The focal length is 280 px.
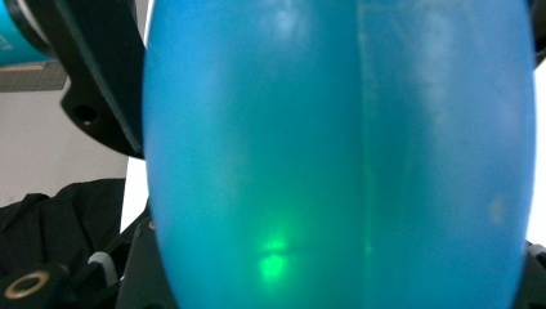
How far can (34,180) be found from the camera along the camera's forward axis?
3.323 ft

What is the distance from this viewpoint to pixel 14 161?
1.058 metres

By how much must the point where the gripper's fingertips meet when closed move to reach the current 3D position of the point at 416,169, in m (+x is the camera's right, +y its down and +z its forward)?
(0.015, -0.004, -0.066)

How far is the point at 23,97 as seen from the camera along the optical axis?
48.01 inches

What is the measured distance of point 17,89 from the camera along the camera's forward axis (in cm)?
124.4

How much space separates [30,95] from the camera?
4.015 feet

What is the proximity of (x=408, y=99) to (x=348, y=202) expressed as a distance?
1.9cm

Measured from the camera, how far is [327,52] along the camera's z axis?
0.141 ft

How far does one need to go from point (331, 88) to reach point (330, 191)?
0.054 feet

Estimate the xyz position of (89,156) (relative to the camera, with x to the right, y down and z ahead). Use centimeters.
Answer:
(-69.5, 0.8, 105.6)

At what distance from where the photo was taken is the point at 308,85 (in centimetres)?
4.4

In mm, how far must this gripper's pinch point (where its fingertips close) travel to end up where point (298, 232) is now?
66

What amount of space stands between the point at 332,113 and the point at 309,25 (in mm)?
14

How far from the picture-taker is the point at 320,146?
45 mm

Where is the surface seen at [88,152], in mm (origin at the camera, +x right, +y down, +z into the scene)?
(-706, -6, 1066)

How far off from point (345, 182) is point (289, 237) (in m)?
0.013

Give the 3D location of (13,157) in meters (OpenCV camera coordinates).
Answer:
(-0.994, 0.013, 1.067)

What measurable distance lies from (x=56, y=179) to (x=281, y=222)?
4.094 feet

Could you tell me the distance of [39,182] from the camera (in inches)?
39.75
